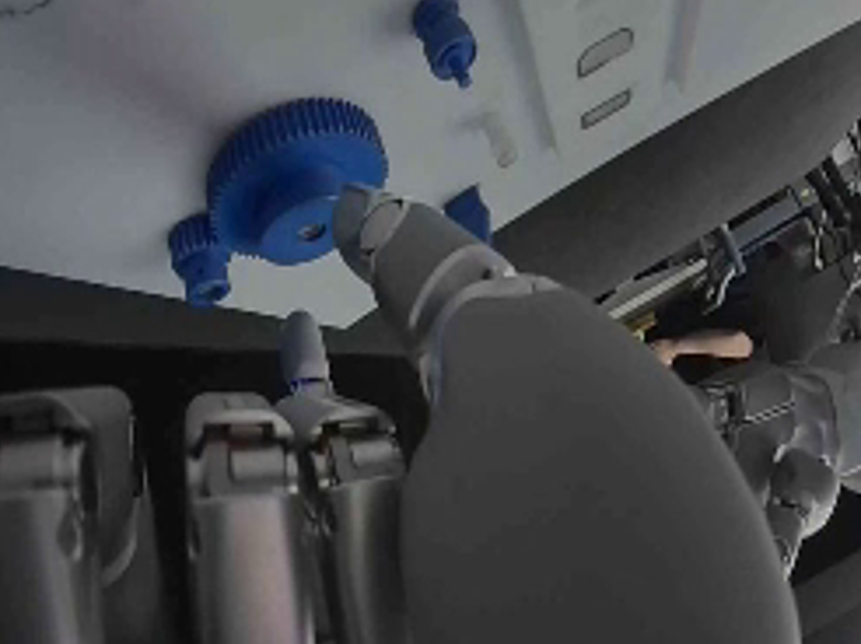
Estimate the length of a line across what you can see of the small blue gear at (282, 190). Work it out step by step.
Physical size ~ 5.3 cm
Edge pixels: (235, 251), (350, 105)
Size in the image = sqrt((350 - 235)**2 + (251 - 105)**2) = 186 px
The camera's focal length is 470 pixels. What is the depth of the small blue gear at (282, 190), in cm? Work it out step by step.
Depth = focal length * physical size / size in the image = 470 * 5.3 / 186 = 13.4 cm
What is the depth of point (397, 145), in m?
0.161
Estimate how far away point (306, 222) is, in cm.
14.3
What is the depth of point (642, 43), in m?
0.151
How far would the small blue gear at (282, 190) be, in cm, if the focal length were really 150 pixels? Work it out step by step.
Depth = focal length * physical size / size in the image = 150 * 5.3 / 186 = 4.3 cm
